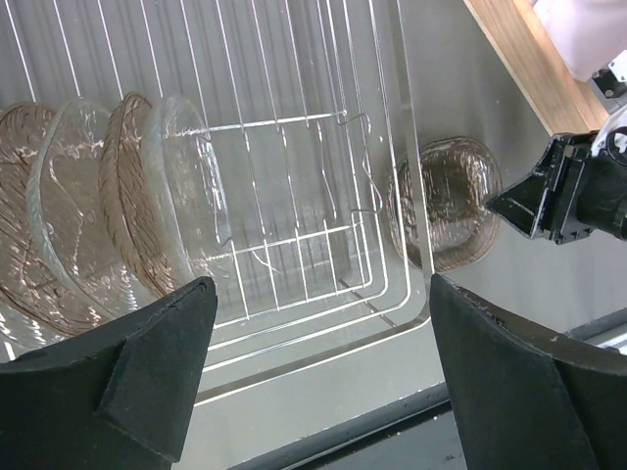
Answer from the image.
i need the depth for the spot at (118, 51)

0.318 meters

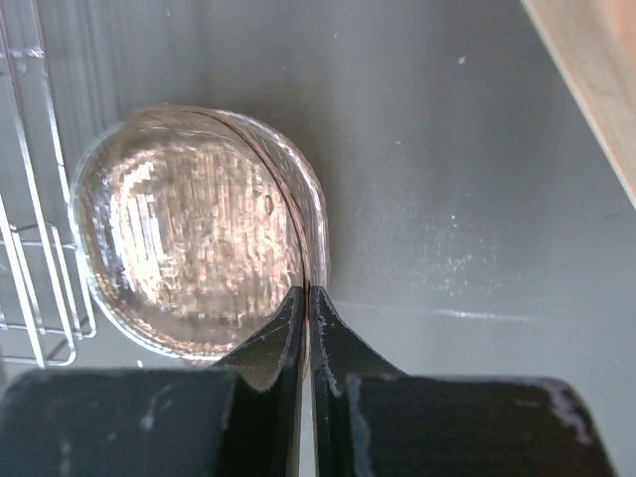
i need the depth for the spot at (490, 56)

0.199 meters

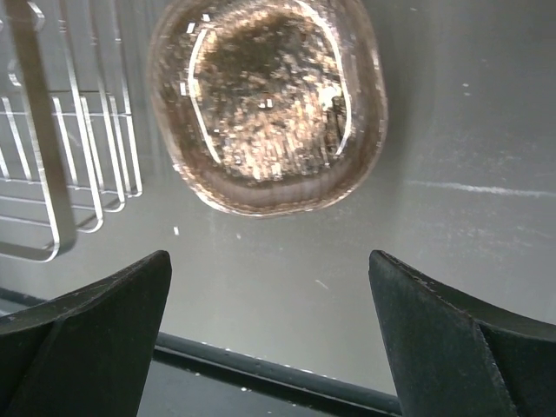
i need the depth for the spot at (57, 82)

0.296 meters

